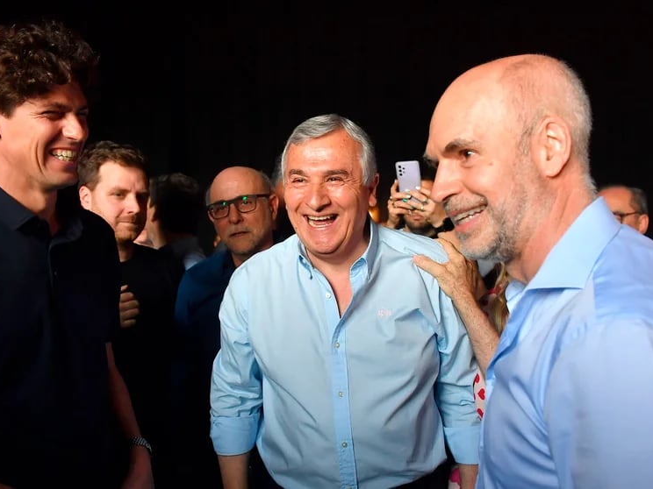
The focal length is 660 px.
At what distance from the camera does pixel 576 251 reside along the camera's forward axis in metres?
0.95

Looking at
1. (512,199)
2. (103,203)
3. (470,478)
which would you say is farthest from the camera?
(103,203)

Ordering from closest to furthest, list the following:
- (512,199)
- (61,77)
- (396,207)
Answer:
(512,199) → (61,77) → (396,207)

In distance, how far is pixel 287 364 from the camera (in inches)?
68.7

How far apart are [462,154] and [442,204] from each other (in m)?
0.12

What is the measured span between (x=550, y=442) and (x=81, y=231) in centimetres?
103

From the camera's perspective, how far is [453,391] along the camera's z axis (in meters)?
1.78

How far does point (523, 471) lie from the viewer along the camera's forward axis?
3.08 ft

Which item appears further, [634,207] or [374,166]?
[634,207]

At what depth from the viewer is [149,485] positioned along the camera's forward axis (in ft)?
4.92

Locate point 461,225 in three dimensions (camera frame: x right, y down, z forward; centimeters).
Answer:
(23, -3, 114)

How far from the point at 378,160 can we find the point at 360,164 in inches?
197

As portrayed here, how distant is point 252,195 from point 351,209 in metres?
0.94

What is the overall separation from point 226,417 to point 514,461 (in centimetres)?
105

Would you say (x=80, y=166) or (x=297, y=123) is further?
(x=297, y=123)

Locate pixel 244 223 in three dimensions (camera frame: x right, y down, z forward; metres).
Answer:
(-0.33, -0.09, 2.65)

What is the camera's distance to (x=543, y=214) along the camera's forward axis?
1.05m

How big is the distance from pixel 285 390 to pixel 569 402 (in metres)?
1.04

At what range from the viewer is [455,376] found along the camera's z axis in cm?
176

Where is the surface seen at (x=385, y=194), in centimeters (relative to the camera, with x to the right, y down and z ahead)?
(60, -50, 671)

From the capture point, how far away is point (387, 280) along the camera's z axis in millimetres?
1812

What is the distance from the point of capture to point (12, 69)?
1296mm

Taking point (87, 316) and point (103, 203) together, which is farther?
point (103, 203)
